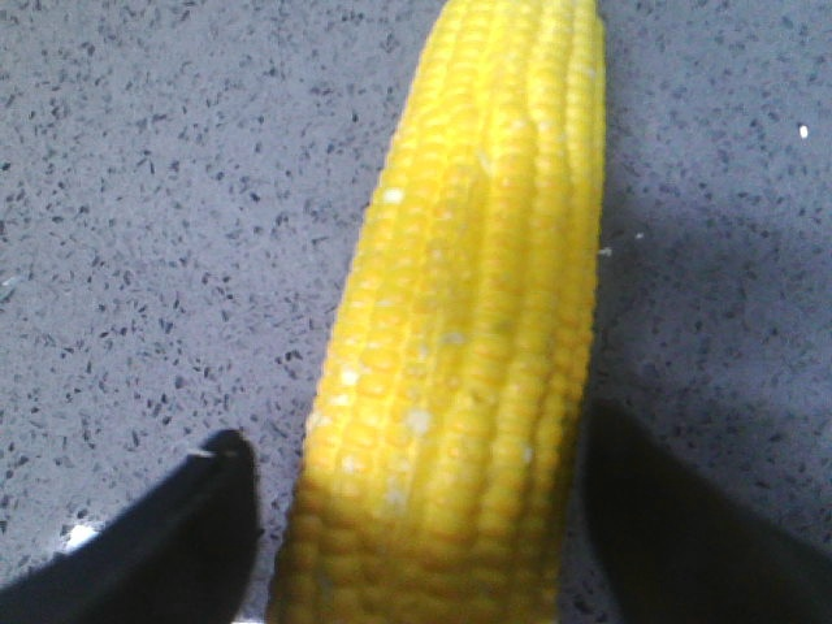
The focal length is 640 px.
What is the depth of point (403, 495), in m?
0.104
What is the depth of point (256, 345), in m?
0.155
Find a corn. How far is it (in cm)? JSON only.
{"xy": [425, 519], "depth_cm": 10.4}
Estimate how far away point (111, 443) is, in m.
0.151
